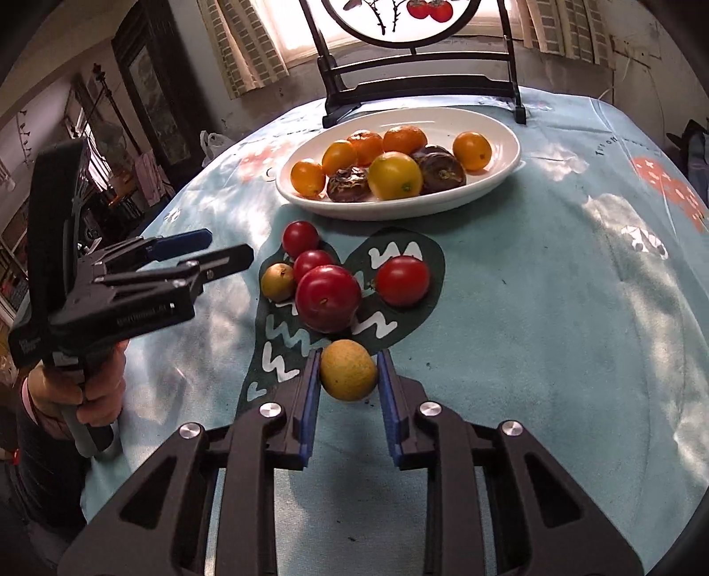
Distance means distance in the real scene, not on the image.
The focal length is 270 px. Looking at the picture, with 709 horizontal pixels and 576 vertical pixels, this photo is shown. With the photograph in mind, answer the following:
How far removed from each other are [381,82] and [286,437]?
55.0cm

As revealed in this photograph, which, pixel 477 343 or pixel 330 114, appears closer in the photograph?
pixel 477 343

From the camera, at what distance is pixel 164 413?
0.513 ft

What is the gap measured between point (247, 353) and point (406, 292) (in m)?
0.11

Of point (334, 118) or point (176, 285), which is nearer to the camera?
point (176, 285)

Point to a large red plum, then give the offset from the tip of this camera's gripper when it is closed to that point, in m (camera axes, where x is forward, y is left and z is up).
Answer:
(328, 298), offset (0.018, 0.014, 0.032)

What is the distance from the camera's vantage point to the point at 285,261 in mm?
224

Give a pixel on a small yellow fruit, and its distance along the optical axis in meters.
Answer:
(277, 281), 0.182 meters

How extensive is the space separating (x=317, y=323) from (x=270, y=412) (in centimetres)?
7.7

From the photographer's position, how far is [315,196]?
0.844ft

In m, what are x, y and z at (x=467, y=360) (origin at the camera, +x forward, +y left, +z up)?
(0.131, -0.061, -0.038)

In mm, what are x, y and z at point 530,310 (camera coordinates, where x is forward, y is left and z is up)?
(135, -105, -12)

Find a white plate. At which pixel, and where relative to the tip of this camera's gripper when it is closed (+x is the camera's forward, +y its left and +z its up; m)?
[496, 177], offset (0.035, -0.103, 0.117)

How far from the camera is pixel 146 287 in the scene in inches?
4.01

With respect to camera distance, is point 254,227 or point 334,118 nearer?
point 254,227

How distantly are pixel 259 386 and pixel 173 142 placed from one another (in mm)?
1821

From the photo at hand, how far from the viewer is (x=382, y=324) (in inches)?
6.41

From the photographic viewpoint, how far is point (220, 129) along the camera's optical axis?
135.1cm

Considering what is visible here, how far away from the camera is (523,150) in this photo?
0.24 meters

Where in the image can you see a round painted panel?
(421, 13)

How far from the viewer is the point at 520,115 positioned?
29.6 centimetres
